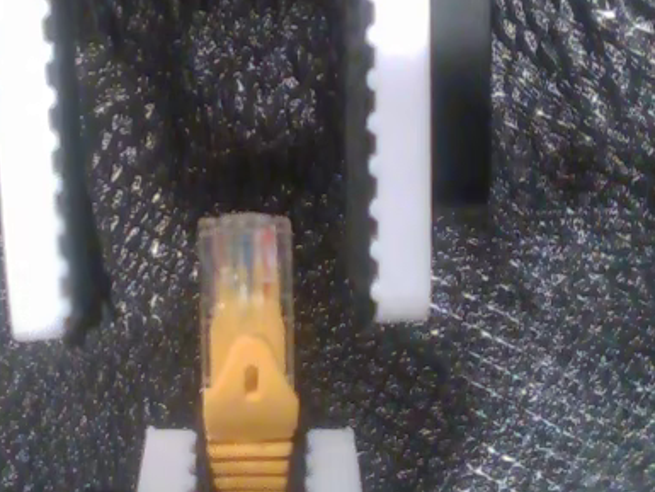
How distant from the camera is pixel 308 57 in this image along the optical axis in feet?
1.305

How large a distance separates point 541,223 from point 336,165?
0.079 metres

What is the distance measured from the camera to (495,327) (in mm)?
384

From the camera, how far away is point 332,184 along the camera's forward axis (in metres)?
0.393

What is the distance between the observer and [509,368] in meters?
0.382

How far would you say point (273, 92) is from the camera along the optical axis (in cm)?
39.7

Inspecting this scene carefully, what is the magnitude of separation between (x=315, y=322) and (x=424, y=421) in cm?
5.3

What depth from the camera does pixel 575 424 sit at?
14.87 inches

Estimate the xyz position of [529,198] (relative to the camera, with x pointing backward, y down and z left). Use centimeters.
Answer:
(-38.8, -1.8, -7.4)

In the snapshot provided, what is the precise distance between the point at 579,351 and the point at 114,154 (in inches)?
7.43

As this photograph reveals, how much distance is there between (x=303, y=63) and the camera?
398 millimetres

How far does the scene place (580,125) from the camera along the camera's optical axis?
1.280 feet

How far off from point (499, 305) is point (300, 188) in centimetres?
8.5

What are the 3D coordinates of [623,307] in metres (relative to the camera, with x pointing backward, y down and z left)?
(-0.382, 0.022, -0.106)

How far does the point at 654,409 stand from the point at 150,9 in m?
0.239

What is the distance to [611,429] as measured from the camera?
37.6 centimetres

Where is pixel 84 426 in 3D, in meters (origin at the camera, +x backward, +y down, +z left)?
(-0.388, 0.068, 0.092)

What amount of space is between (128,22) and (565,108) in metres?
0.171
